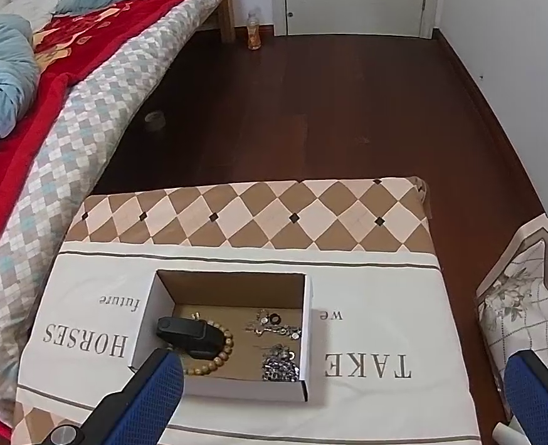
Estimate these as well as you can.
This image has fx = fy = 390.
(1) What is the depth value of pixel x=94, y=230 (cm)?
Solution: 58.4 cm.
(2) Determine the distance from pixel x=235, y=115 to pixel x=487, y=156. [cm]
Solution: 101.7 cm.
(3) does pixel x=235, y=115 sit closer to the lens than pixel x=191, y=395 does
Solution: No.
